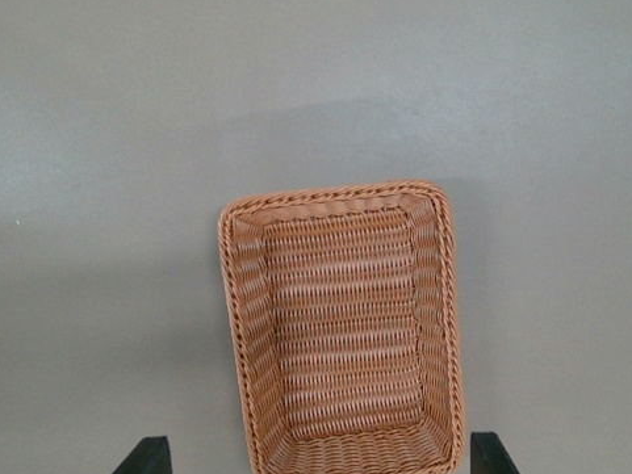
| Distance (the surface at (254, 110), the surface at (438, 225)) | 241 mm |
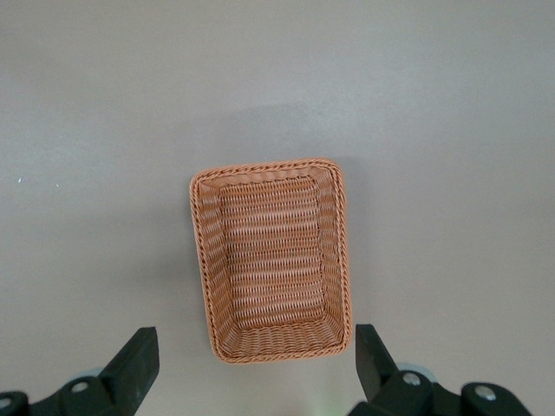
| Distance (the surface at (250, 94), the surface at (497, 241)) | 513 mm |
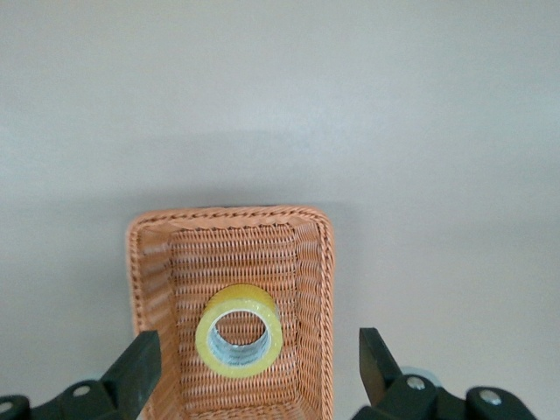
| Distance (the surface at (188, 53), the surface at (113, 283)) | 317 mm |
